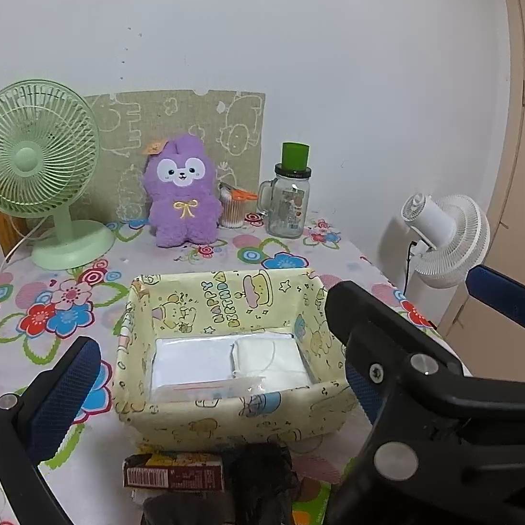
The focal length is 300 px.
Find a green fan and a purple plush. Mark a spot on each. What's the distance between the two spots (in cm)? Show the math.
Green fan: at (32, 139), depth ≈ 31.9 cm
Purple plush: at (179, 176), depth ≈ 52.6 cm
Gap in the image plane ≈ 18.0 cm
Depth gap = 52.6 - 31.9 = 20.7 cm
Distance = sqrt(gap in the image plane^2 + depth gap^2) = sqrt(18.0^2 + 20.7^2) = 27.4 cm
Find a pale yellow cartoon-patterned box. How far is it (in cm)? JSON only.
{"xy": [283, 300], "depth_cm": 32.4}
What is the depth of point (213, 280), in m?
0.303
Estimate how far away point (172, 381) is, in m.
0.290
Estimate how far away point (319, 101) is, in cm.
59.2
